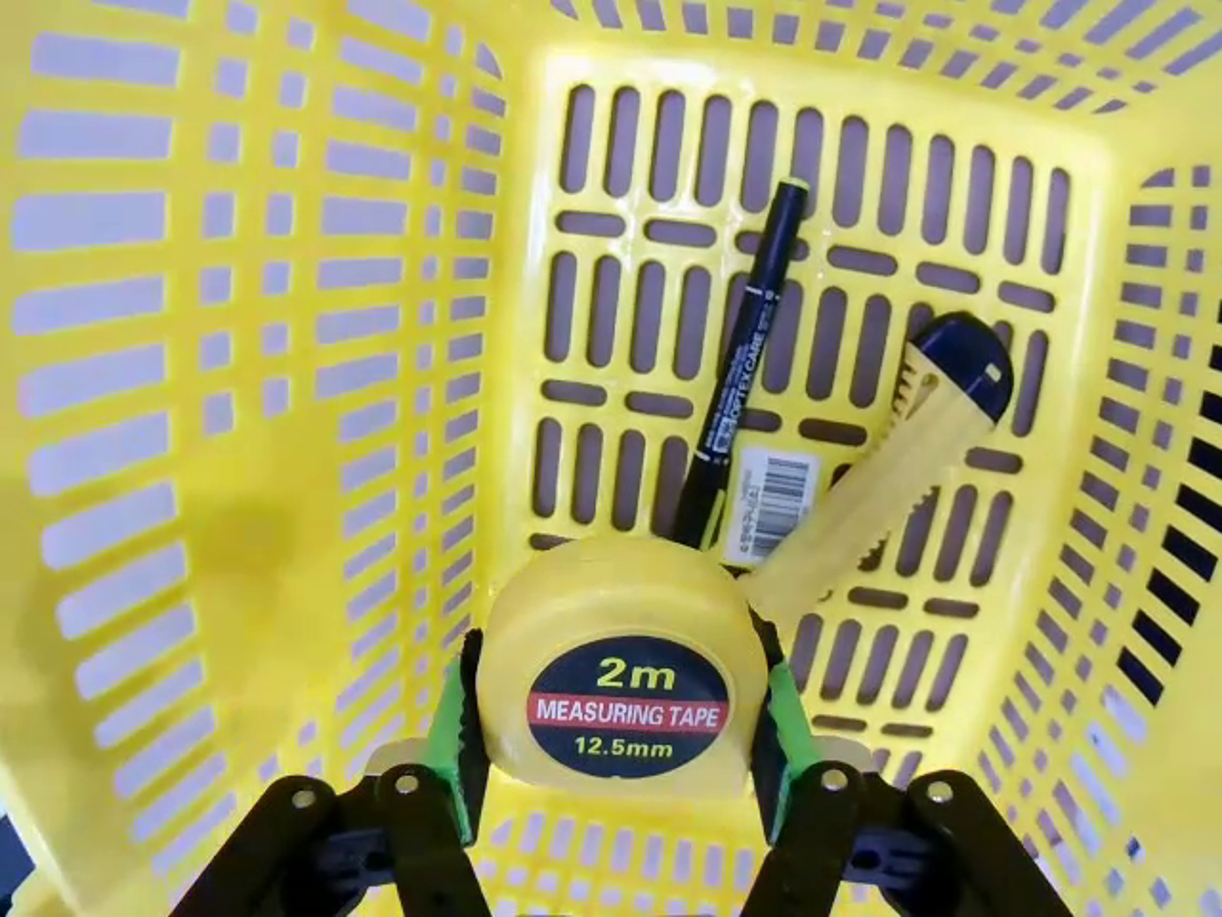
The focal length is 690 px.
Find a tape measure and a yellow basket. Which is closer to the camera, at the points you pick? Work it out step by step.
Tape measure: at (621, 682), depth ≈ 11.7 cm
Yellow basket: at (367, 276), depth ≈ 14.4 cm
Comparison: 11.7 < 14.4
Closer to the camera: tape measure
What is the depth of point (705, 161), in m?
0.193
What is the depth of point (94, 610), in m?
0.087
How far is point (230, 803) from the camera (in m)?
0.123
